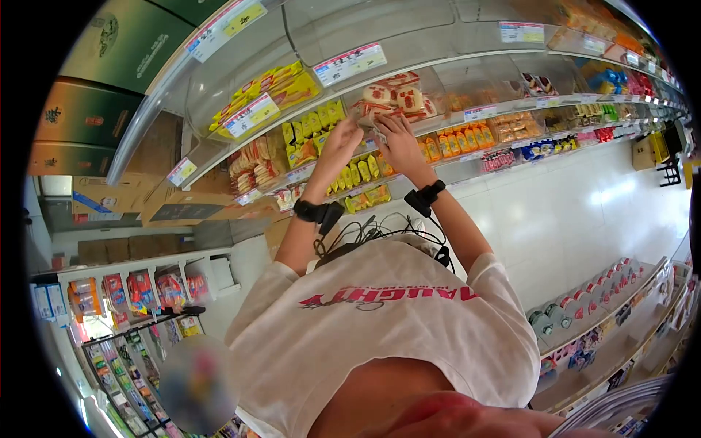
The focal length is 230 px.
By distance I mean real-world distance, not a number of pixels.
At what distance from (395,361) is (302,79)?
40.1cm

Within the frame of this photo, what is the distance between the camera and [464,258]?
1.498 ft

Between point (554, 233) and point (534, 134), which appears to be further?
point (554, 233)

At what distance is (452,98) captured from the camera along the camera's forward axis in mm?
772

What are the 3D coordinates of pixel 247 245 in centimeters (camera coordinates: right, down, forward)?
(-109.3, 19.5, 185.8)

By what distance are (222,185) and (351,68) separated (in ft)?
2.066

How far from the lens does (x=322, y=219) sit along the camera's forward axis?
0.438m

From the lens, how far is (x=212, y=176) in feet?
2.098

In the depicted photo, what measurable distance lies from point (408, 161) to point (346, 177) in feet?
1.437

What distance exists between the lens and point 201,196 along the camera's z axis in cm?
59.5

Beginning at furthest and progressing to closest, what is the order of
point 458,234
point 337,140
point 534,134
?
point 534,134
point 458,234
point 337,140

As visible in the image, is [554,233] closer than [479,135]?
No

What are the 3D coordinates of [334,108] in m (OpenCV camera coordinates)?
(-0.097, -0.351, 0.611)

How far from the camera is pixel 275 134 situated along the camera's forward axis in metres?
0.640

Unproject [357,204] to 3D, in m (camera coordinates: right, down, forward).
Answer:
(-0.046, -0.099, 1.131)

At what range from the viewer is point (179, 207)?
0.614 metres

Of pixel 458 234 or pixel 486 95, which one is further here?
pixel 486 95

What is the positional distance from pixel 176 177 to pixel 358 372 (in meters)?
0.548

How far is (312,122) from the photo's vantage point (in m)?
0.622

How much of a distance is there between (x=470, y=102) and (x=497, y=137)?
7.50 inches

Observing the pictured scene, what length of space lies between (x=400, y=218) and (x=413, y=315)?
89.7 centimetres

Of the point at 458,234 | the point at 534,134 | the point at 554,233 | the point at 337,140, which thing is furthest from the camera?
the point at 554,233

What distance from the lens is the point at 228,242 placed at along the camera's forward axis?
2038mm
